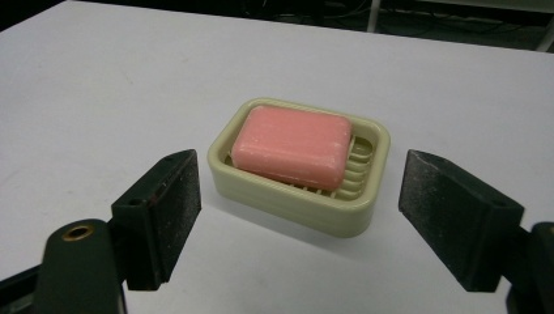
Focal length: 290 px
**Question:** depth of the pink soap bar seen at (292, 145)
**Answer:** about 18.7 cm

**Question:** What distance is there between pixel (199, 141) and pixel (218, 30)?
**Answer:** about 21.5 cm

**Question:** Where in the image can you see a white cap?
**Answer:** This photo doesn't show any white cap.

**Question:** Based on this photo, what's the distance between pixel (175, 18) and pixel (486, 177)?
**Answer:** about 44.8 cm

